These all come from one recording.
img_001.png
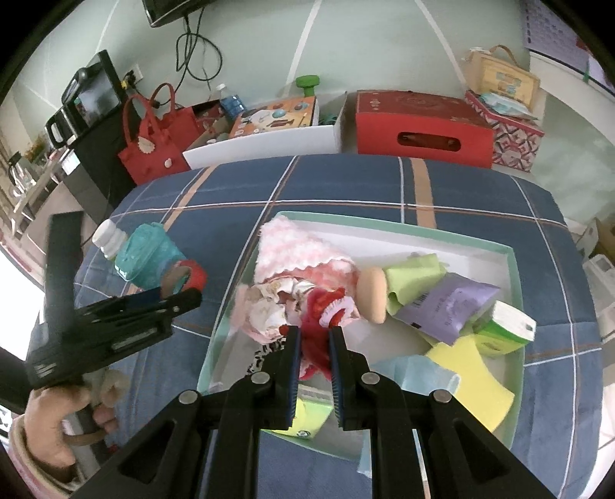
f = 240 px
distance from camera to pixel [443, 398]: 6.1 centimetres
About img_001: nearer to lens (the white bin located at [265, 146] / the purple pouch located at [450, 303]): the purple pouch
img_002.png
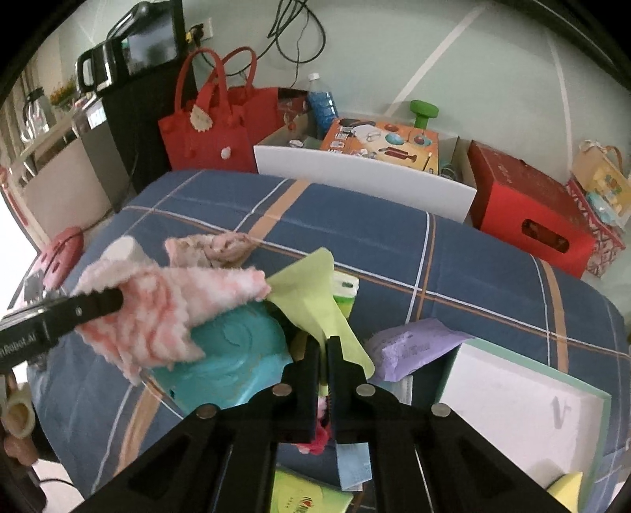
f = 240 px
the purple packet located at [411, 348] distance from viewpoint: 17.0 centimetres
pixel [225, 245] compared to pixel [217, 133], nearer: pixel [225, 245]
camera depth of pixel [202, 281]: 12.8 centimetres
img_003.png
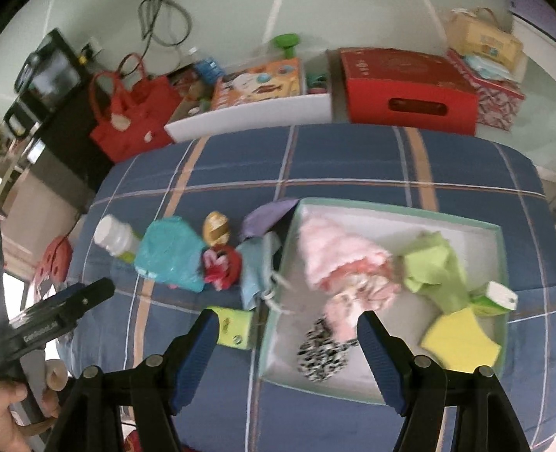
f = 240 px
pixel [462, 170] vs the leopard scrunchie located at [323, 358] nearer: the leopard scrunchie located at [323, 358]
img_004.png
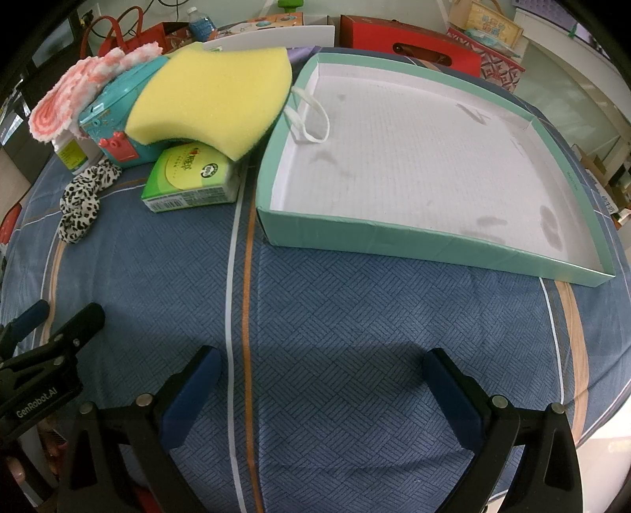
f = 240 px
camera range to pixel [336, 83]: 19.3 centimetres
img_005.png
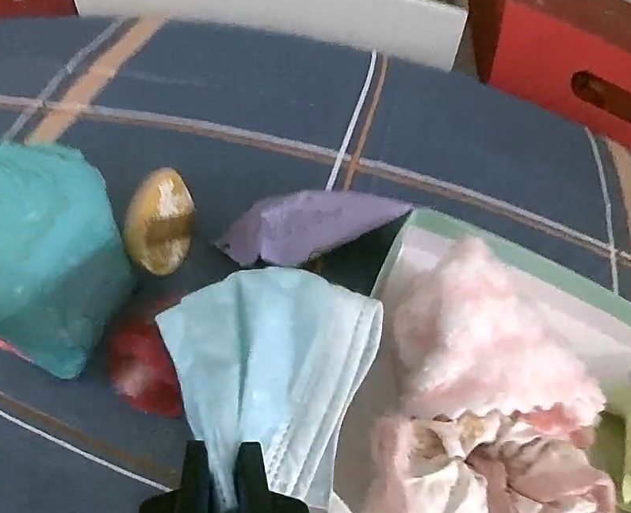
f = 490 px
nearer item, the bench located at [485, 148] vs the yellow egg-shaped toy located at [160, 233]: the yellow egg-shaped toy
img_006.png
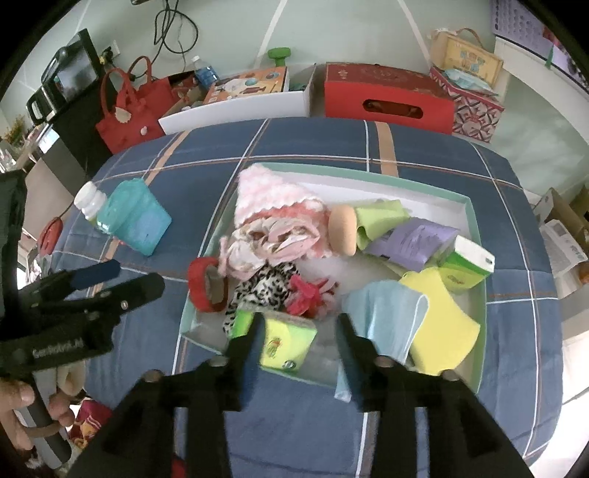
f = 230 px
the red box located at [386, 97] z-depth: 39.8 centimetres
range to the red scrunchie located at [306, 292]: 18.7 centimetres
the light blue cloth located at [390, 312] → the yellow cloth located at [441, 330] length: 6.1 centimetres
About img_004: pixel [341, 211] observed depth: 13.1 centimetres
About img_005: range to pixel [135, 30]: 39.4 centimetres
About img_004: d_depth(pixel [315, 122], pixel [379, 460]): 7.8 centimetres
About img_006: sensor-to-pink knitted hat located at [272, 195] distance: 21.4 centimetres
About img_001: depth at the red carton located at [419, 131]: 40.9 centimetres
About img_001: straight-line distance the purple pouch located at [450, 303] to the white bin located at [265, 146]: 47.7 centimetres
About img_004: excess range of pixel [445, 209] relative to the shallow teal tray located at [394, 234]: 3.6 centimetres
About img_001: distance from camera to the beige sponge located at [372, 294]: 18.6 centimetres
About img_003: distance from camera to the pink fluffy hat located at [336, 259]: 22.2 centimetres
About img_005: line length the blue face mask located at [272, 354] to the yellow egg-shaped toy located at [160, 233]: 12.1 centimetres
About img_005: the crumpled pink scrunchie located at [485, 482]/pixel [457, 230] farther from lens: pixel [457, 230]
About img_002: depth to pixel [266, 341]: 13.2 centimetres
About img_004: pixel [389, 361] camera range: 10.3 centimetres
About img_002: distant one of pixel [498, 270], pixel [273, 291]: pixel [498, 270]
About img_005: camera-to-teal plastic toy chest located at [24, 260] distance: 15.4 centimetres
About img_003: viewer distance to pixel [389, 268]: 24.6 centimetres
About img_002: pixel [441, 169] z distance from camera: 44.7 centimetres
